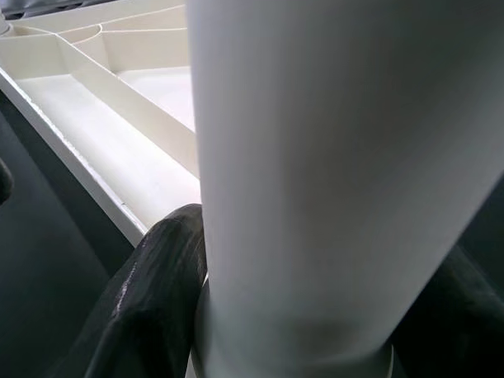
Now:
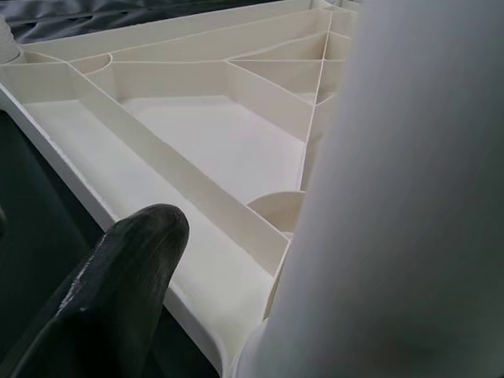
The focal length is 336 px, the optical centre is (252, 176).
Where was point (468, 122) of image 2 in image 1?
out of view
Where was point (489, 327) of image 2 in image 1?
out of view
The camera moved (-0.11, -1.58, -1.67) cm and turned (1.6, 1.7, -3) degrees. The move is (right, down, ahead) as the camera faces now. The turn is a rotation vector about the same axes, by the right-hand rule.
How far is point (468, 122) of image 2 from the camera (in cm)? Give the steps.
In image 1: out of view, so can't triangulate
Estimated depth: about 4.6 cm
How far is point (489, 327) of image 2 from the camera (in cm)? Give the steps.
In image 1: out of view, so can't triangulate
Estimated depth: about 5.9 cm
